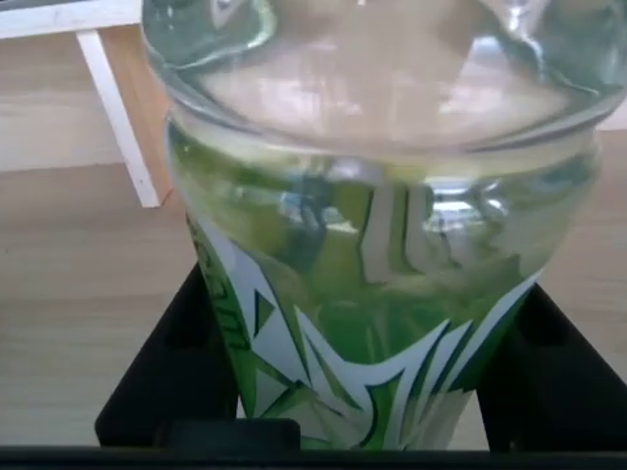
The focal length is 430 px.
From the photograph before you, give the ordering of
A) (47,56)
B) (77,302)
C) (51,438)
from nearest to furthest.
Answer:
(51,438)
(77,302)
(47,56)

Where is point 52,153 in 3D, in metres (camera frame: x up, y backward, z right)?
(0.094, -0.494, -0.301)

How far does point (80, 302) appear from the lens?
12.01 inches

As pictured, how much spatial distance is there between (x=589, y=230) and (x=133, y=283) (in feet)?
1.071

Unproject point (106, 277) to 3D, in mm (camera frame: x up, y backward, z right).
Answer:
(-32, -324, -157)

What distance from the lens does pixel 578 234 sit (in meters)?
0.292

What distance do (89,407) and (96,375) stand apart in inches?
0.88

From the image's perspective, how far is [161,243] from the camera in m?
0.349

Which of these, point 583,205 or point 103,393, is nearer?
point 103,393

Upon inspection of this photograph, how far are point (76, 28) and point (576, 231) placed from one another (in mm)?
380

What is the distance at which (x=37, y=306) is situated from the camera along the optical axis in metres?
0.309

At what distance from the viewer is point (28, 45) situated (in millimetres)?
417

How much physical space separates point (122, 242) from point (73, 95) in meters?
0.195

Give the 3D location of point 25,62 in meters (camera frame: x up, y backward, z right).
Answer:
(0.174, -0.429, -0.289)

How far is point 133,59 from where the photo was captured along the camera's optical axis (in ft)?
1.166

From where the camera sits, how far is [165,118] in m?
0.401

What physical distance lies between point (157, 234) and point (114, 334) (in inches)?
4.19

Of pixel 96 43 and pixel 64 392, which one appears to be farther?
pixel 96 43

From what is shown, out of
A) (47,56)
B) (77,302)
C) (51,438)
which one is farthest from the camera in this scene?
(47,56)

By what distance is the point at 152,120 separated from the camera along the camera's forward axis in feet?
1.257

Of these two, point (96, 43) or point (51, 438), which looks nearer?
point (51, 438)

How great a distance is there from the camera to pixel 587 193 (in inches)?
12.59

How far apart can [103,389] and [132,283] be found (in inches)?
3.56
